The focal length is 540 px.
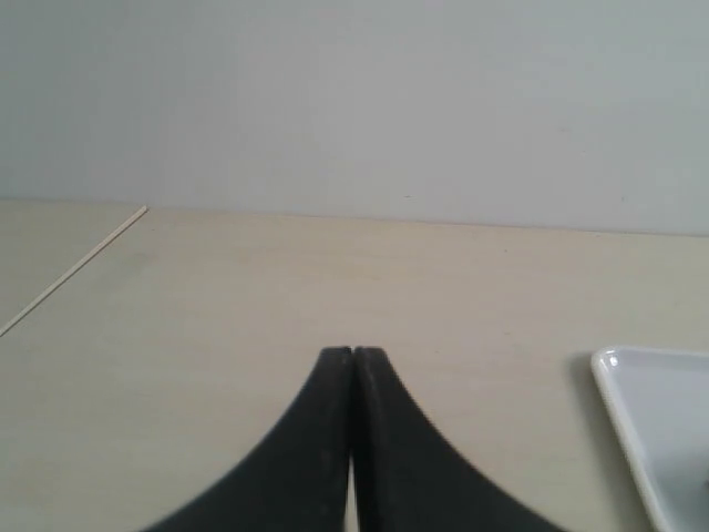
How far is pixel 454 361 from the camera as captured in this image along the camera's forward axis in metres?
0.44

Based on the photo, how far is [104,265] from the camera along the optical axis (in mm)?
594

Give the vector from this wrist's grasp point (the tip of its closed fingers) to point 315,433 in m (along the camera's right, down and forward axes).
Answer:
(-0.007, -0.004, -0.039)

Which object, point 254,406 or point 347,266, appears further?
point 347,266

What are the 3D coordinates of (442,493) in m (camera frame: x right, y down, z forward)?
(0.011, 0.030, 0.066)

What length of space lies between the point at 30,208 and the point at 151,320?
1.152 feet

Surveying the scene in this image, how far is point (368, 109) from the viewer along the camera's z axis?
0.61 meters

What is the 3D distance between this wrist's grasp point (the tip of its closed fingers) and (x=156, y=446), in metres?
0.30

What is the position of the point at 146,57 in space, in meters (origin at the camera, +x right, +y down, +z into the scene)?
(-0.229, -0.205, 0.612)

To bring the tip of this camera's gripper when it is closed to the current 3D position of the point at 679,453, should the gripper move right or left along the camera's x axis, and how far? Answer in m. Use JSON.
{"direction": "right", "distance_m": 0.211}

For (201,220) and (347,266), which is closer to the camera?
(347,266)

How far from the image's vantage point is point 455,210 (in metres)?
0.67

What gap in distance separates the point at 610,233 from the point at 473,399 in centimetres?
35.5

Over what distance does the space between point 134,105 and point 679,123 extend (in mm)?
608

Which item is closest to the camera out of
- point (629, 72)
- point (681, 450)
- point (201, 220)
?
point (681, 450)

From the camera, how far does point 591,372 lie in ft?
1.42

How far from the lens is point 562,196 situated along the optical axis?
64.7cm

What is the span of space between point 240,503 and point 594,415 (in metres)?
0.39

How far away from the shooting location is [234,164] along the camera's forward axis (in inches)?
26.36

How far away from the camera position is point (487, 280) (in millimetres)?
558

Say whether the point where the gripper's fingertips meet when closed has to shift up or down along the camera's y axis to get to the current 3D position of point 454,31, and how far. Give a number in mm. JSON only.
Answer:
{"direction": "up", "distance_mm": 246}

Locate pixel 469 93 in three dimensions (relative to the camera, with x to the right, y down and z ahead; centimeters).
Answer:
(12.6, -16.0, 59.3)

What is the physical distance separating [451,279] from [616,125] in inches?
9.84

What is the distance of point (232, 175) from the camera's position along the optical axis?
678mm

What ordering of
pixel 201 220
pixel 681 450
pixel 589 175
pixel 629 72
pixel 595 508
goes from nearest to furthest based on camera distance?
pixel 595 508, pixel 681 450, pixel 629 72, pixel 589 175, pixel 201 220

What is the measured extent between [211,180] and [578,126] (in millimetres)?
436

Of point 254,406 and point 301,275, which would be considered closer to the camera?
point 254,406
